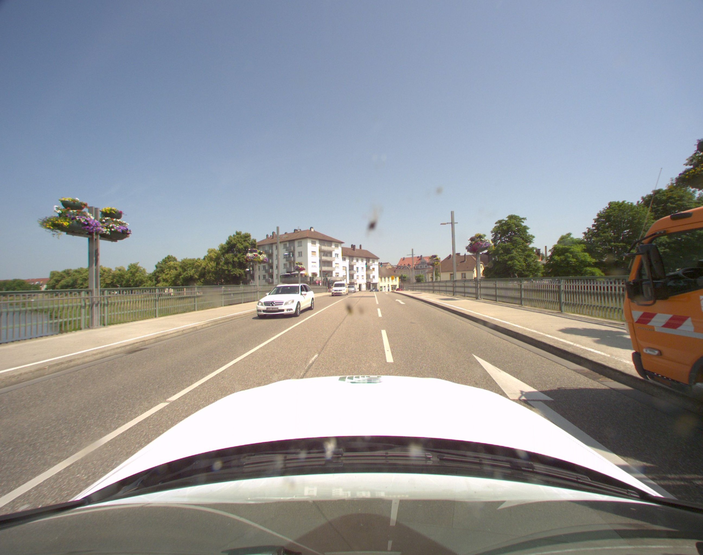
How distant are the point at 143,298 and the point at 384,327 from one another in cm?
973

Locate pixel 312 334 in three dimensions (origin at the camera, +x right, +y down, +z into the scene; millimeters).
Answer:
(-1232, 1609, 7388)

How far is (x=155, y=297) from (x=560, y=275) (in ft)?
182

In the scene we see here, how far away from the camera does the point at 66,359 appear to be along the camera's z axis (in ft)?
17.2

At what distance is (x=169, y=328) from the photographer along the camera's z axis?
28.4ft

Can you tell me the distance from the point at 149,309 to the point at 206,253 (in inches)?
3031

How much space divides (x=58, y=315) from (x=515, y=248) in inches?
1927

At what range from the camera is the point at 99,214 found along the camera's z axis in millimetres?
9093

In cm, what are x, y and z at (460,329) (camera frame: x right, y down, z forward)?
(307, 156, 772)

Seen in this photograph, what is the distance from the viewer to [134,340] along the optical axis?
6962 millimetres

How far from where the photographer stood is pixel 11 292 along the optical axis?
22.0 ft

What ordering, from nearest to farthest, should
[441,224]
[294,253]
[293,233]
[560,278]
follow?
1. [441,224]
2. [560,278]
3. [294,253]
4. [293,233]

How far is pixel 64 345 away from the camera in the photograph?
21.1ft

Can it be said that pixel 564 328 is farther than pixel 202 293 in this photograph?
No

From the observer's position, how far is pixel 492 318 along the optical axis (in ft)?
29.0

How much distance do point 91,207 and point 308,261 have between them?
61.5 metres

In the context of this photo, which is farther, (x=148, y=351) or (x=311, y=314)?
(x=311, y=314)

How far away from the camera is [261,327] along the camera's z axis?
8.75 m

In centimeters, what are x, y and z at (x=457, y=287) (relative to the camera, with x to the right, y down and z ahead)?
(812, 95, 2111)

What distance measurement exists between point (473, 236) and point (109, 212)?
18297 millimetres

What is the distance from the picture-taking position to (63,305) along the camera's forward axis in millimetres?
7847

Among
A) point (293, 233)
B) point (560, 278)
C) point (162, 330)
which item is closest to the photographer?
point (162, 330)

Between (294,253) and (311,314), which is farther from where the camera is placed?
(294,253)
